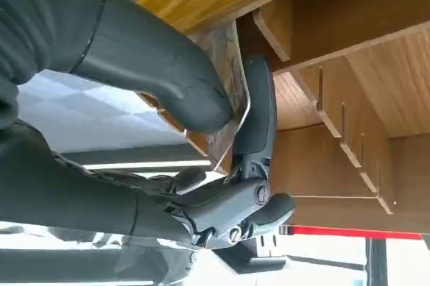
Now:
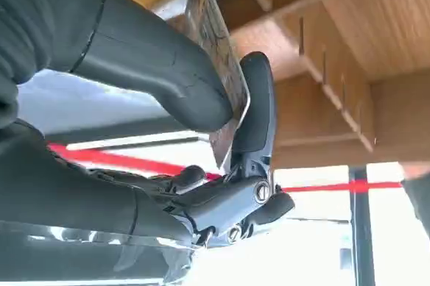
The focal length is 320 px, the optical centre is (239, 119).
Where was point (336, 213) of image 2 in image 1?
[349, 258]
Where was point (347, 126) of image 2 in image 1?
[365, 186]
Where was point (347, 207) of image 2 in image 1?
[362, 252]
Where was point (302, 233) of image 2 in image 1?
[313, 276]
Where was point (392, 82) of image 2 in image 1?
[416, 140]
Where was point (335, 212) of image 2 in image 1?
[348, 257]
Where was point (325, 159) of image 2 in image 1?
[340, 218]
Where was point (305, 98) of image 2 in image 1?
[321, 150]
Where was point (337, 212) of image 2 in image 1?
[351, 256]
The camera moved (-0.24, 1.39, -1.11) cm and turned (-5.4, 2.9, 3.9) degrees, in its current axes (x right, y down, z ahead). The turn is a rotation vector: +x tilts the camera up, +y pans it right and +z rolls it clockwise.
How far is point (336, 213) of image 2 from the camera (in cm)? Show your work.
Match in image 1: (349, 258)
Lens distortion: small
With the camera's turn undone = (349, 258) rotated by (5.4, -2.9, -3.9) degrees = (336, 215)
Parallax in y = 215 - 213 = 2 px, too small to triangulate
Depth ≈ 322.0 cm
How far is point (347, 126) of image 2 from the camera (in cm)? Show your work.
Match in image 1: (365, 186)
Lens distortion: small
With the camera's turn undone = (365, 186) rotated by (5.4, -2.9, -3.9) degrees = (348, 146)
Parallax in y = 146 - 126 = 20 px
Pixels from centre = 146 - 119 = 27 px
Depth = (focal length · move down - pixels from centre · move ahead) / parallax = (320 · 1.39 - 27 · (-1.11)) / 20 = (444.8 - (-29.97)) / 20 = 474.77 / 20 = 23.7 cm
